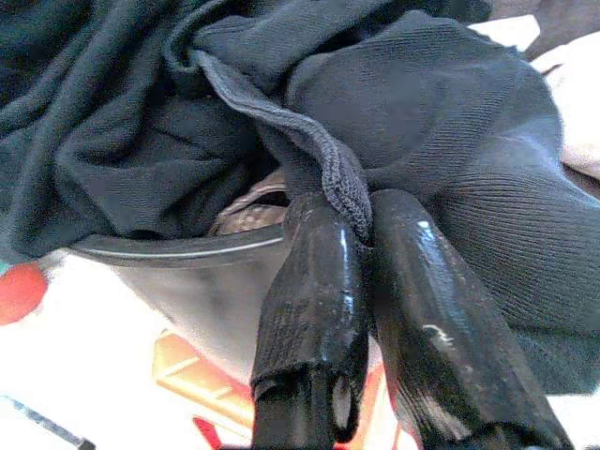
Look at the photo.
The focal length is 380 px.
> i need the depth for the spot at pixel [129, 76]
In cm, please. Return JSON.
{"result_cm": 14.3}
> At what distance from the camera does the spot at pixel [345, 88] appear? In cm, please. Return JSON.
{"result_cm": 12.0}
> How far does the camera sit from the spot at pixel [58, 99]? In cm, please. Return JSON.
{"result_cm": 13.9}
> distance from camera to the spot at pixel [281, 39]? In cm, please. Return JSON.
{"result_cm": 12.8}
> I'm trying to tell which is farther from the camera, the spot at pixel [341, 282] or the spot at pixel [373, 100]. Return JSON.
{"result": "spot at pixel [373, 100]"}
